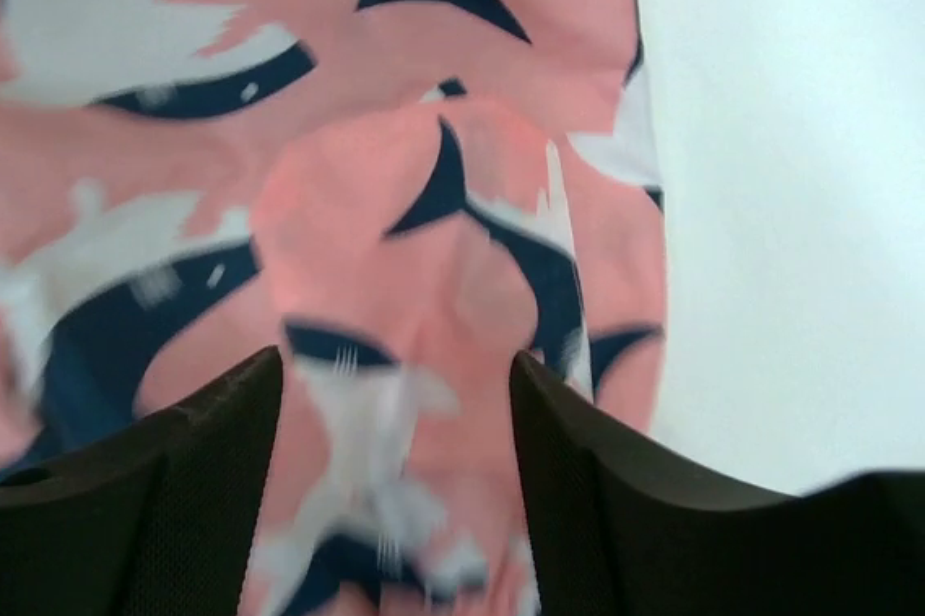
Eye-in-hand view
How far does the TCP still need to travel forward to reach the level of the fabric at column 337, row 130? ~10.1 cm.
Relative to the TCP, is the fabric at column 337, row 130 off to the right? No.
